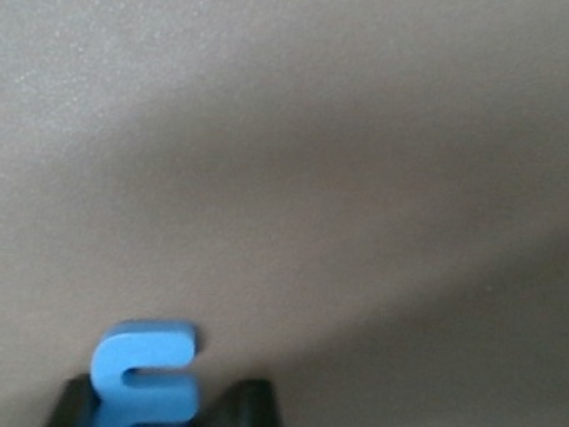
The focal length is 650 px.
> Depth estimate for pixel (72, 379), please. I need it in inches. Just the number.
6.1
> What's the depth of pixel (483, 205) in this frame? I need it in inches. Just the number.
6.1
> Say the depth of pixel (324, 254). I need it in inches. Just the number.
6.1
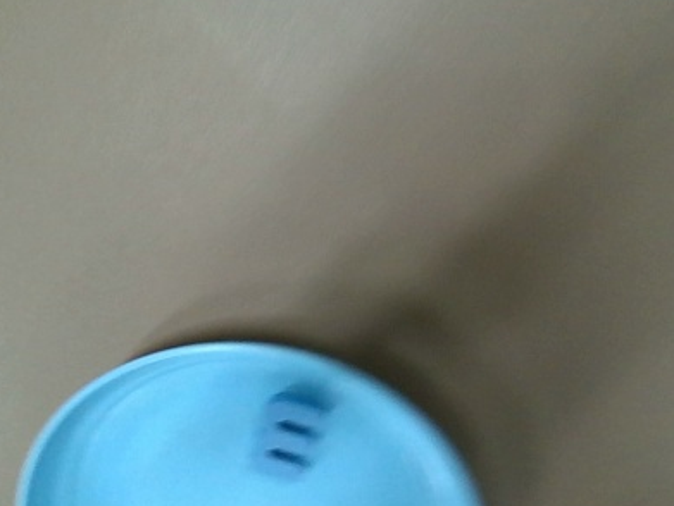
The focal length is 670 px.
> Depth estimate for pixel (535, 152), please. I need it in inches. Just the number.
9.7
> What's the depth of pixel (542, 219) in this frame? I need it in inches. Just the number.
9.9
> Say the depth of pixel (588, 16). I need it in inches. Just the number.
9.2
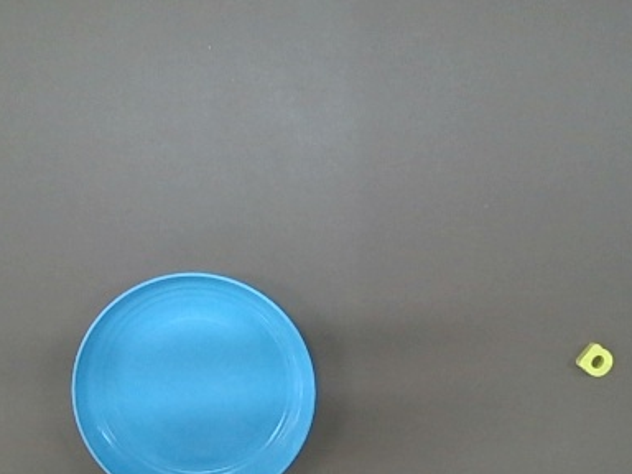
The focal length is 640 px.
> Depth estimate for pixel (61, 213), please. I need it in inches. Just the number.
20.0
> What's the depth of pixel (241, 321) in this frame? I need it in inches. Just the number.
20.6
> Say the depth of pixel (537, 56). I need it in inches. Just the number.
21.3
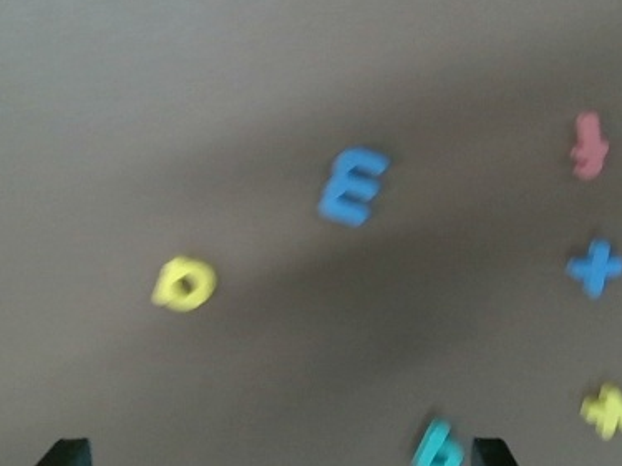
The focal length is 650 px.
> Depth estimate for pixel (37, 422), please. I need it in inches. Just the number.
13.9
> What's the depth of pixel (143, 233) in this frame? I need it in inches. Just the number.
13.0
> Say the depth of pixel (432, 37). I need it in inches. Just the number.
12.4
